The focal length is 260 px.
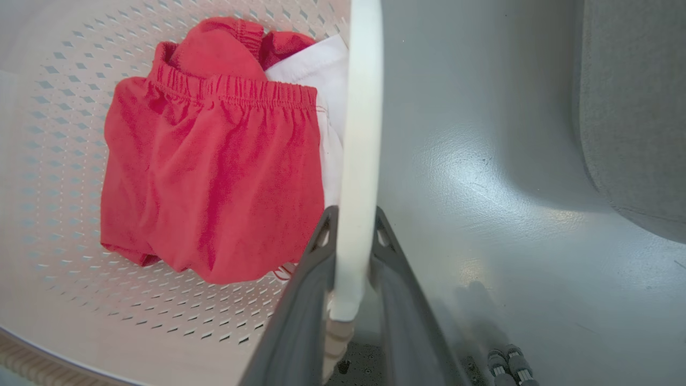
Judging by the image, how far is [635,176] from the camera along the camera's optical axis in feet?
0.558

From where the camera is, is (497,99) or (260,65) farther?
(497,99)

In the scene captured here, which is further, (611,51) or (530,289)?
(530,289)

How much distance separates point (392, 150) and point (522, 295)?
0.776 feet

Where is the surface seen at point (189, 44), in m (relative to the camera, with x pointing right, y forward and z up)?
(-0.108, 0.180, 0.103)

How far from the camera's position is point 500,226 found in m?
0.314

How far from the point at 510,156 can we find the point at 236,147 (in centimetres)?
30.0

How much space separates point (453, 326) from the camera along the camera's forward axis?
33.6cm

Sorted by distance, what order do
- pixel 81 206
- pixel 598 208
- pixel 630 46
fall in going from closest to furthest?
pixel 630 46
pixel 81 206
pixel 598 208

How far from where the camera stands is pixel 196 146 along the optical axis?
0.540 ft

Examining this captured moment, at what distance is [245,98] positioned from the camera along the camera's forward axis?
0.165m

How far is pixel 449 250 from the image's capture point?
330 millimetres

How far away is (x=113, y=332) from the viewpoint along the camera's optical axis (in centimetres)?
15.4

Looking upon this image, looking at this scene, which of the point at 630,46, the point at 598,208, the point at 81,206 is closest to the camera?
the point at 630,46

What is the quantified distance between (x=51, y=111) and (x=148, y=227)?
130 mm

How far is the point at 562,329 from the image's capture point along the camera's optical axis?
1.003ft

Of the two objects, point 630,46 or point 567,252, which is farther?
point 567,252

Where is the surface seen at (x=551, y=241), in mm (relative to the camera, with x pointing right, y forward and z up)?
(244, 303, -58)

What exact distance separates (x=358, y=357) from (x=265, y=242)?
26.1 cm

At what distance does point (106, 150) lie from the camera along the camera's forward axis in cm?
22.2

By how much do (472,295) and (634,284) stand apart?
0.579 feet

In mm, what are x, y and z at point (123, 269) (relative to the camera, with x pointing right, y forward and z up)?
(-173, 201, -61)

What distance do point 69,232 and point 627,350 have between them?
583mm
